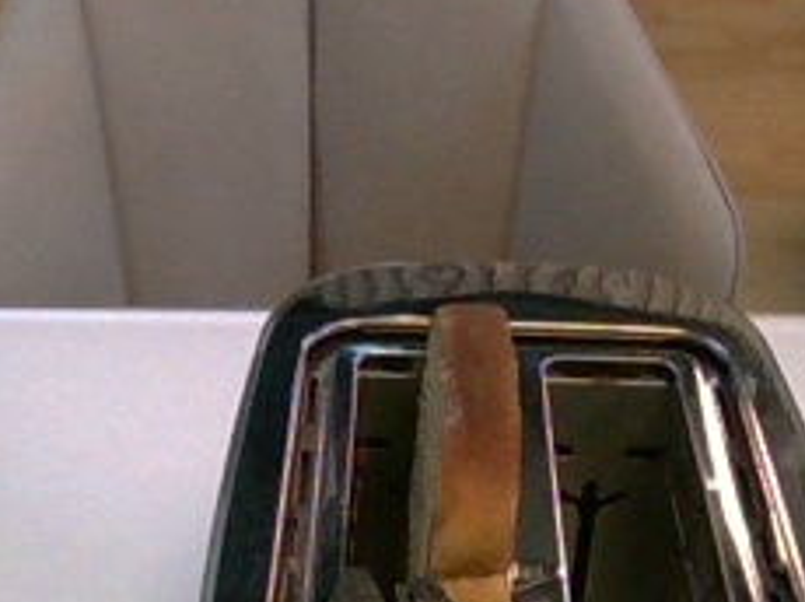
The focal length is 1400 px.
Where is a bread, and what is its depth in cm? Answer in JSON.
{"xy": [470, 449], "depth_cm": 31.7}
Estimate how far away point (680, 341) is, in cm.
40.8
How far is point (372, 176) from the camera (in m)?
0.916
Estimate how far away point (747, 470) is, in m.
0.367
